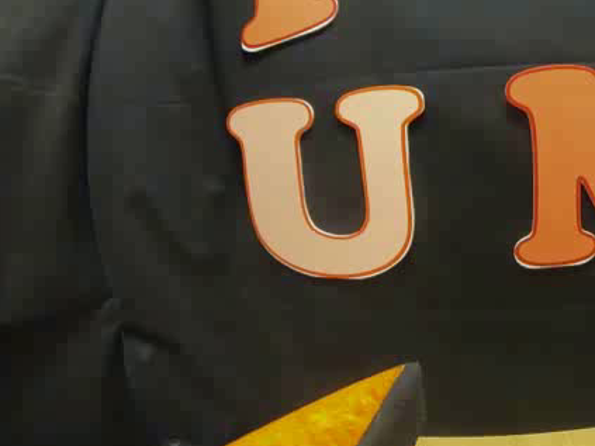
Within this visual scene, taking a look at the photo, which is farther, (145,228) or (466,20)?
(145,228)

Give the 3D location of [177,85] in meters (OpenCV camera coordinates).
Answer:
(-0.236, -0.254, 0.766)

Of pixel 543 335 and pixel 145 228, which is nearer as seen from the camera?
pixel 543 335

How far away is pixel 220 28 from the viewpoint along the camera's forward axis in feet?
2.37

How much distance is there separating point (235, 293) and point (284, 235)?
15.5 centimetres

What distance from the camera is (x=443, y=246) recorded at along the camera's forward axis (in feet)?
1.90

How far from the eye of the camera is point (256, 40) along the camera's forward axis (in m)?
0.68

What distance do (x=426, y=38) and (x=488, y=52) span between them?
9.1 cm

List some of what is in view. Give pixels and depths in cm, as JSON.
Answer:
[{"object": "black cloth backdrop", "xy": [529, 304], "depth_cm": 54.0}]

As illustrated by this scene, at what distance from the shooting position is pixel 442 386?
61.2 cm

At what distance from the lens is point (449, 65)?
1.796 feet

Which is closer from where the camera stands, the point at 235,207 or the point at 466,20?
the point at 466,20

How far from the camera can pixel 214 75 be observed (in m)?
0.74

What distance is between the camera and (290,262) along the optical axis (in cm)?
68.7

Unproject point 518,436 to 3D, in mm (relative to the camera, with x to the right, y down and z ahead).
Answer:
(289, 388, 570)

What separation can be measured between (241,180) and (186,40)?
31.4 cm

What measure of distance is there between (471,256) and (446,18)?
37.7 centimetres

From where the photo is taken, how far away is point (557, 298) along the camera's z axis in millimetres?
521
